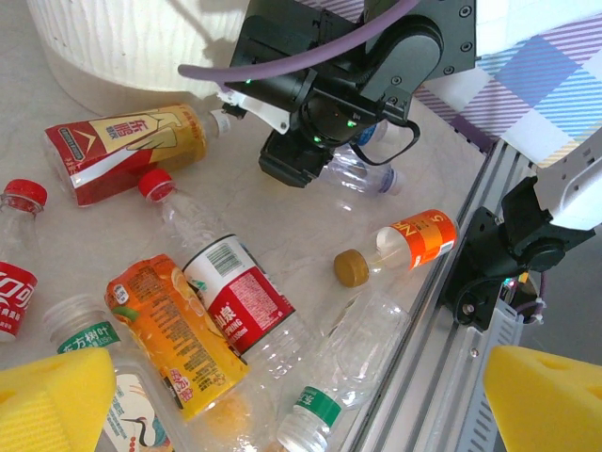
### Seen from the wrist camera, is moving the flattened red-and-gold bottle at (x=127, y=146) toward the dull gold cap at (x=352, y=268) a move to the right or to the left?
Right.

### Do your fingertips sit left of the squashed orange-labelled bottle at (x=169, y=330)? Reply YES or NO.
NO.

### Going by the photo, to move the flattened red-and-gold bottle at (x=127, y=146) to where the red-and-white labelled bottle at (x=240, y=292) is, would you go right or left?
Right.

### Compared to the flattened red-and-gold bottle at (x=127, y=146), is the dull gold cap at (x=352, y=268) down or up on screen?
Down.

